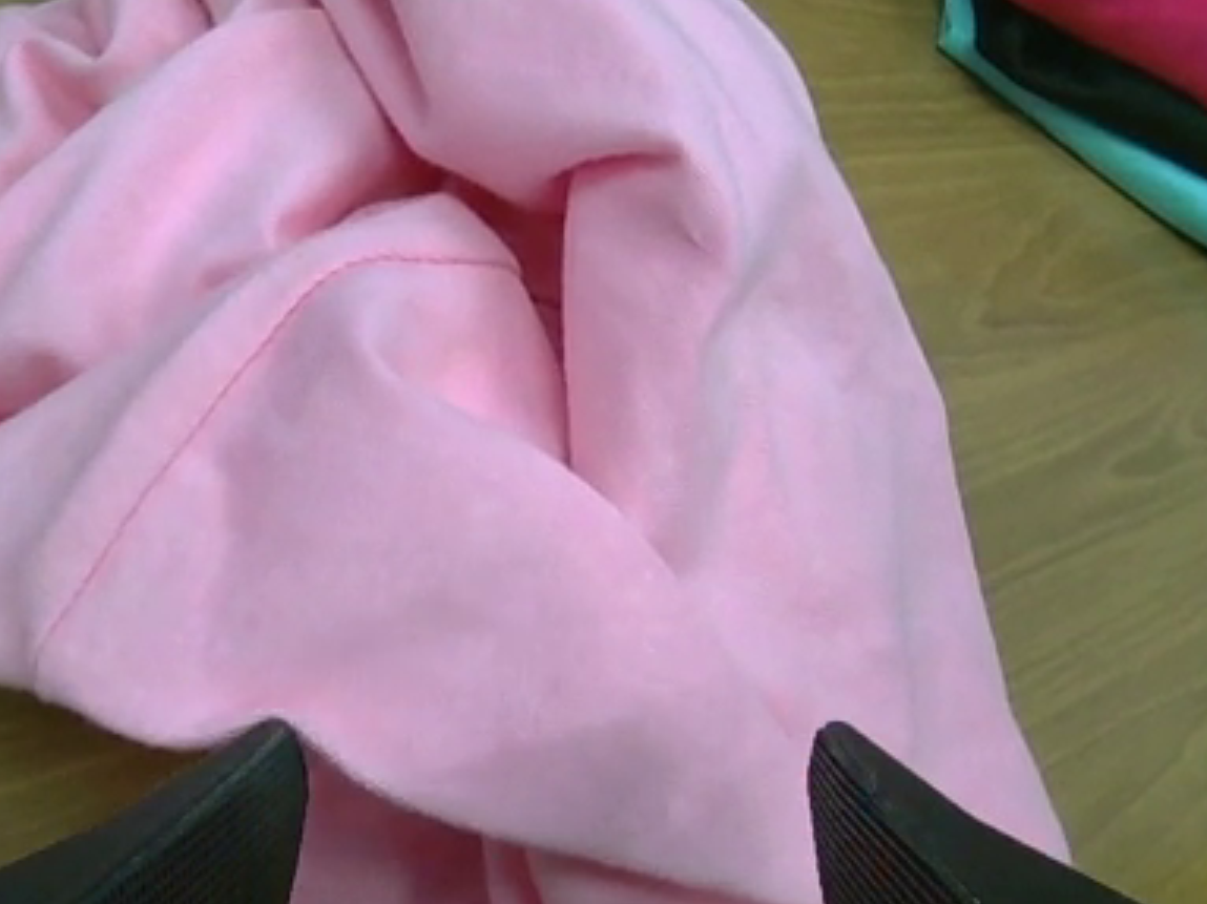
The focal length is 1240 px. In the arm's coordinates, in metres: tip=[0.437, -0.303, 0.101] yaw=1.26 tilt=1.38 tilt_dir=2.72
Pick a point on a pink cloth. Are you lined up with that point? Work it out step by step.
Pink cloth: pixel (386, 354)
Going straight down, the gripper lands at: (513, 774)
Error right in the image: about -0.024 m
Error up in the image: about 0.052 m
Image right, in the arm's axes = (cos(yaw), sin(yaw)) = (cos(1.26), sin(1.26)) = (0.306, 0.952)
Image up, in the arm's axes = (-sin(yaw), cos(yaw)) = (-0.952, 0.306)
Move = error right * image right + error up * image up = -0.024 * (0.306, 0.952) + 0.052 * (-0.952, 0.306) = (-0.057, -0.007) m
Goal = tip + move = (0.437, -0.303) + (-0.057, -0.007) = (0.380, -0.310) m
Distance to move = sqrt((-0.057)^2 + (-0.007)^2) = 0.057 m
Lined up (within 0.02 m)? 0.057 >= 0.02, so no
